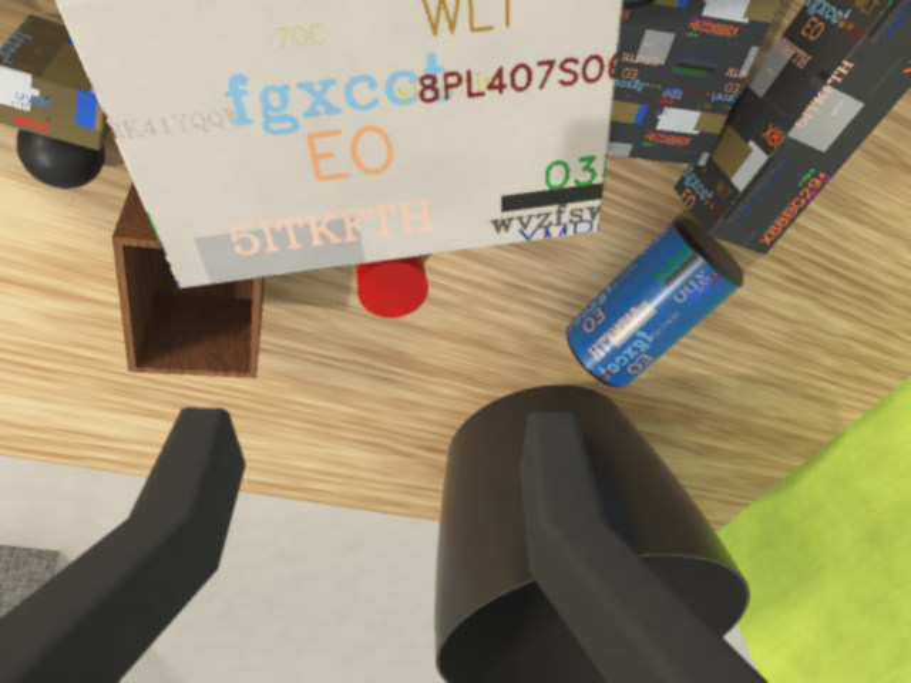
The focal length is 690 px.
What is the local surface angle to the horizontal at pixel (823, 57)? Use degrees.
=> 90°
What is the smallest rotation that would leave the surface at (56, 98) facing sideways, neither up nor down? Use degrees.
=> 90°
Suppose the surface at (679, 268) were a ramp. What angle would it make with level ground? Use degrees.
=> 53°
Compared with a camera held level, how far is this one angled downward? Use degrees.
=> 46°
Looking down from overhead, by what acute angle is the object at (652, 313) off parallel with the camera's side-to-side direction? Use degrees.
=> 54°
